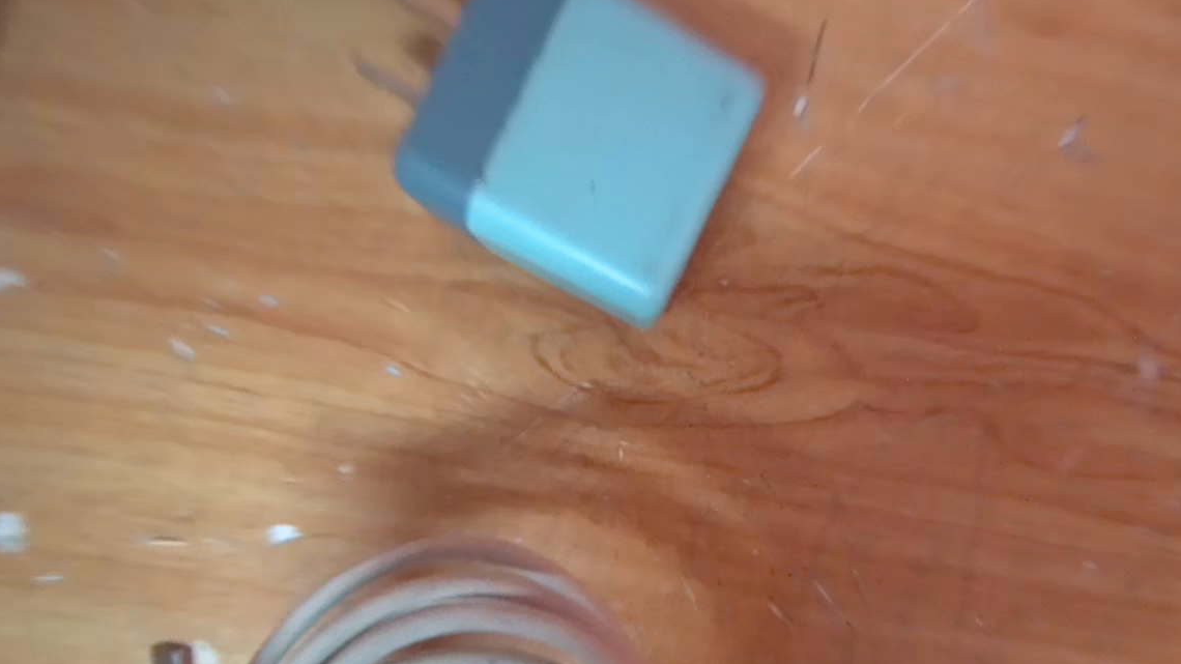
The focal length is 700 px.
Q1. Tell me if the teal plug @ column 585, row 115 would slide into a 2 cm opening without touching the sides.
[A] Yes
[B] No
A1. B

Q2. Give the depth of the teal plug @ column 585, row 115 relative to the camera.
[A] 5 cm
[B] 22 cm
[C] 11 cm
A2. C

